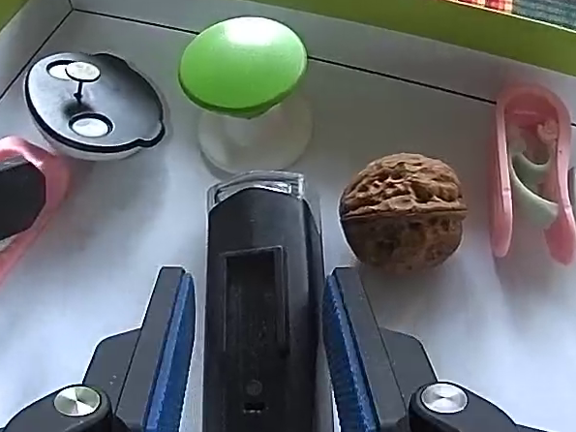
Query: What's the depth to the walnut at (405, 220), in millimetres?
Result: 129
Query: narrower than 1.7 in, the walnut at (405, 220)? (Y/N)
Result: Y
